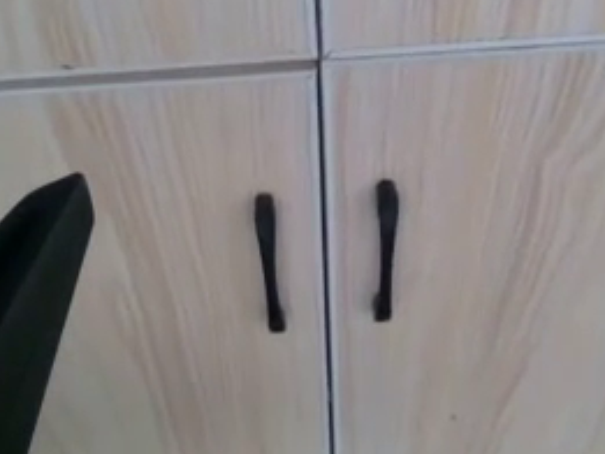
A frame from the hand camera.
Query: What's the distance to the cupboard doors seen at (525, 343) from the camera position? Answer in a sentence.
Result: It's roughly 63.5 centimeters from the lens.
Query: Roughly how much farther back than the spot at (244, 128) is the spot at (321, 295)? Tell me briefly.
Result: Something like 12.5 centimeters.
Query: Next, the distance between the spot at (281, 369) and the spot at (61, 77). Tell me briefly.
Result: Approximately 32.2 centimeters.
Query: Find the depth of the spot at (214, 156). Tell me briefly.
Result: About 43.7 centimeters from the camera.
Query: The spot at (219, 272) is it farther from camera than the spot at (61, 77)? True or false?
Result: True
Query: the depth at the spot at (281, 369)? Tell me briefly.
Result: Around 62.4 centimeters.
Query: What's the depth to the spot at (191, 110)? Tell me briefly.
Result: Somewhere near 41.0 centimeters.
